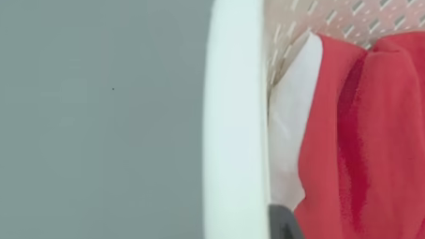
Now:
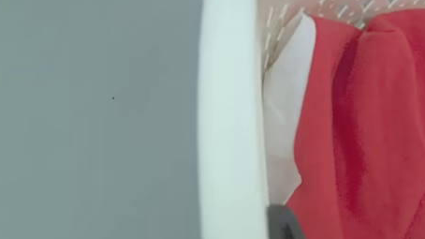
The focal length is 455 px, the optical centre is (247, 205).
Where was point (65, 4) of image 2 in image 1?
[76, 20]
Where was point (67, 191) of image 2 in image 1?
[71, 204]
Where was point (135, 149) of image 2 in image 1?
[139, 164]
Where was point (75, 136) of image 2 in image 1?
[80, 149]
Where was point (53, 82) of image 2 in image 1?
[61, 96]
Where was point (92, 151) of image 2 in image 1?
[97, 165]
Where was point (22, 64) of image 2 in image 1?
[31, 77]
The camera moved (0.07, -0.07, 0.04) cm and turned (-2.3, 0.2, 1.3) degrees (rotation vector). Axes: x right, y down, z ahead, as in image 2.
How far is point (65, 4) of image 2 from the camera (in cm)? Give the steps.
Match in image 1: (76, 20)
Lens distortion: small
Without the rotation = (76, 20) rotated by (2.3, -0.2, -1.3) degrees = (67, 2)
Disparity in x = 67 - 65 = 2 px, too small to triangulate
Depth ≈ 23.6 cm
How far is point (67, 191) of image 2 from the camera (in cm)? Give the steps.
Match in image 1: (71, 204)
Lens distortion: small
Without the rotation = (71, 204) rotated by (2.3, -0.2, -1.3) degrees = (69, 190)
Disparity in x = 69 - 67 = 2 px, too small to triangulate
Depth ≈ 23.0 cm
